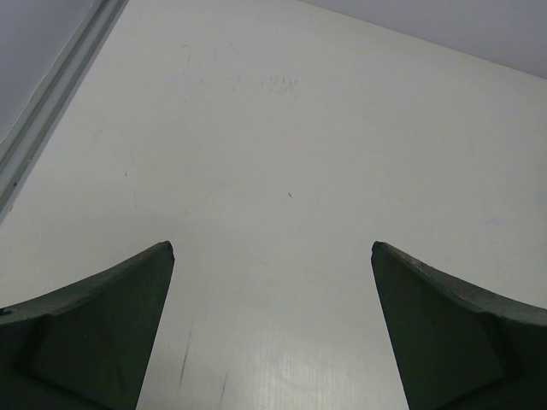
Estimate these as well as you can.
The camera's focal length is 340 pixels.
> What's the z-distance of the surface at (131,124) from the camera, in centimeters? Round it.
42 centimeters.
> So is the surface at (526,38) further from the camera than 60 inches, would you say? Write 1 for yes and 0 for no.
0
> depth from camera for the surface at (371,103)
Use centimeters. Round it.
54 centimeters.
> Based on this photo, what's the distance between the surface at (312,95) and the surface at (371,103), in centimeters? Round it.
10 centimeters.
